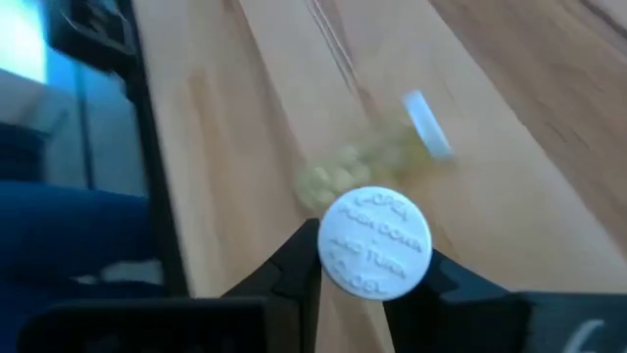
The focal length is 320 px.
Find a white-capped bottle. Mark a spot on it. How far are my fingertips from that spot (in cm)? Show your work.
Where the fingertips would meet: pixel (350, 231), depth: about 10.9 cm
White-capped bottle: pixel (375, 243), depth: about 6.7 cm
Forward = object depth - fingertip depth = 6.7 - 10.9 = -4.2 cm
Right of the fingertips: about 0.1 cm
Down from the fingertips: about -0.4 cm
Total distance = sqrt(forward^2 + right^2 + down^2) = sqrt((-4.2)^2 + 0.1^2 + (-0.4)^2) = 4.2 cm
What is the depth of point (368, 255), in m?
0.067
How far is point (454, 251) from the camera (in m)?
0.121
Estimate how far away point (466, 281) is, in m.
0.063
